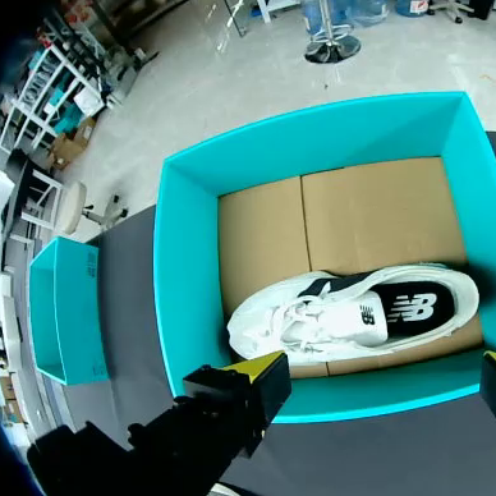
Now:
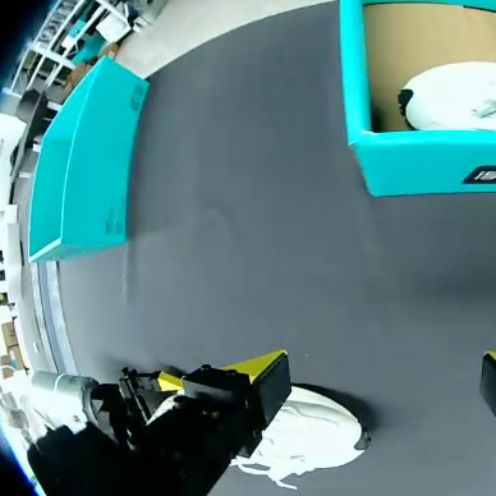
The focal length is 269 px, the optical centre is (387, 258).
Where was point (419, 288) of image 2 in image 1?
[274, 443]
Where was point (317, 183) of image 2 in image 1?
hidden
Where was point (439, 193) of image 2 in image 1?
hidden
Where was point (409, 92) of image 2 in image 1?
[226, 334]
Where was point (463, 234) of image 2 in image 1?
hidden
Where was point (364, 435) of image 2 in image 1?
out of view
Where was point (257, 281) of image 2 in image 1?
hidden
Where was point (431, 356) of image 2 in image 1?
[293, 480]
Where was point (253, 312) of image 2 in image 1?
hidden
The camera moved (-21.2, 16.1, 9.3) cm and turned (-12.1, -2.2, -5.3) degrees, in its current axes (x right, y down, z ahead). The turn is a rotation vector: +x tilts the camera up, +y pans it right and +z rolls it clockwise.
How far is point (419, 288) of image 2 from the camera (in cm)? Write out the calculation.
Same point in image 1: (274, 443)
Lens distortion: too large to triangulate
Estimated depth ≈ 27.2 cm
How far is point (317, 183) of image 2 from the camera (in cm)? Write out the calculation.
Same point in image 1: hidden, so can't triangulate
Estimated depth ≈ 26.7 cm
